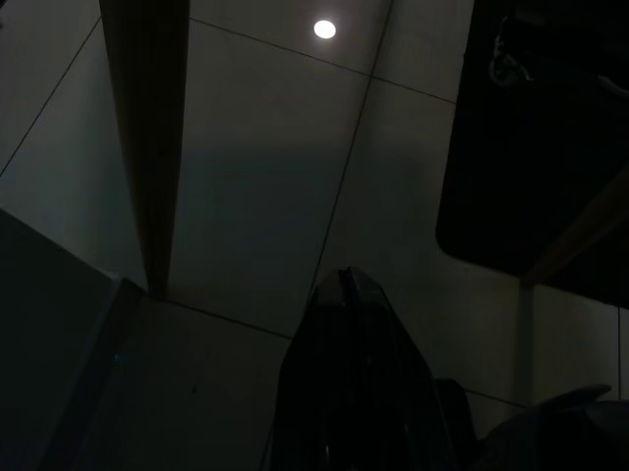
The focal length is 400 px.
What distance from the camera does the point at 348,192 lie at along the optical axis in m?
0.743

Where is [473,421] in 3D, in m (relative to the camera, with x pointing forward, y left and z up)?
(0.629, -0.255, -0.298)

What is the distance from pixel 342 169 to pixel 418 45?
0.376 metres

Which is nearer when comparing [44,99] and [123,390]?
[123,390]

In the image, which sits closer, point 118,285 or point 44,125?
point 118,285

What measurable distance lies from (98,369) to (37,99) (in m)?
0.531

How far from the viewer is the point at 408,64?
86.4 cm

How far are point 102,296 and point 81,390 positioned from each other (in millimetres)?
123

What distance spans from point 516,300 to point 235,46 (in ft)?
2.475

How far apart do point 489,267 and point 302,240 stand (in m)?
0.352

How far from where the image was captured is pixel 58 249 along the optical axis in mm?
408

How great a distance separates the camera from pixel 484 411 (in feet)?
2.083

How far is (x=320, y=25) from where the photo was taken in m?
0.870

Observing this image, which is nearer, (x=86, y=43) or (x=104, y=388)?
(x=104, y=388)

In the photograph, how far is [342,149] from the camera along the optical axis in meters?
0.776

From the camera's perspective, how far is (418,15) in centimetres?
91.4

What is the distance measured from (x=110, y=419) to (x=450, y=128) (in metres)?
0.801

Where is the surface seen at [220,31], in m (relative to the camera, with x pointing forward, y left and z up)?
(0.831, 0.201, 0.439)

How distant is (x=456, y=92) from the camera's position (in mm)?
856

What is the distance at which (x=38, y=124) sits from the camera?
711 millimetres

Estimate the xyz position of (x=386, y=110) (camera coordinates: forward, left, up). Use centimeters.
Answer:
(82.0, -15.0, 26.6)
